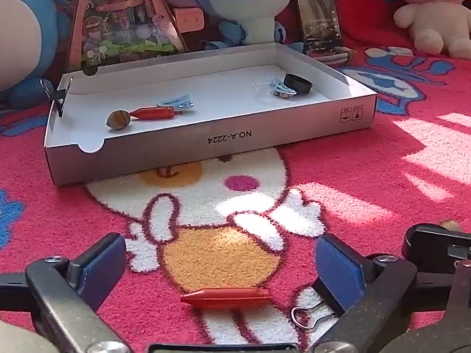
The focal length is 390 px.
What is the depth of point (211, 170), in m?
0.308
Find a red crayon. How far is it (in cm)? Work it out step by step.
Pixel: (226, 296)
Opposite edges: (180, 301), (272, 298)
Span in pixels = √((272 - 180)² + (301 - 298)²) = 92 px
Physical span ≈ 4.6 cm
Distance from the camera = focal length · physical span / span in pixels = 390 · 4.6 / 92 = 19.5 cm
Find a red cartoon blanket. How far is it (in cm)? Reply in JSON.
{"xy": [407, 156], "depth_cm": 31.6}
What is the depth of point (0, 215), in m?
0.257
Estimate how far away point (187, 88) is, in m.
0.475
